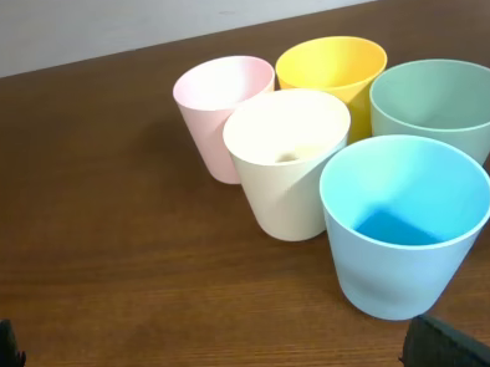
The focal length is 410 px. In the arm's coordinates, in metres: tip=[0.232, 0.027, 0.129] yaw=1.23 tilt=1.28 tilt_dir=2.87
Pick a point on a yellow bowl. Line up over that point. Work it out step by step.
Yellow bowl: pixel (335, 65)
Spot straight below the gripper: below the image
Gap right in the image ≈ 0.080 m
Gap up in the image ≈ 0.259 m
Image right, in the arm's axes = (cos(yaw), sin(yaw)) = (cos(1.23), sin(1.23)) = (0.334, 0.942)
Image up, in the arm's axes = (-sin(yaw), cos(yaw)) = (-0.942, 0.334)
Move = gap right × image right + gap up × image up = 0.080 × (0.334, 0.942) + 0.259 × (-0.942, 0.334) = (-0.217, 0.162) m
Target = tip + move = (0.232, 0.027) + (-0.217, 0.162) = (0.015, 0.189) m
Length of the move = √((-0.217)² + 0.162²) = 0.271 m
Lined up to begin with (within 0.02 m)? 0.271 ≥ 0.02, so no
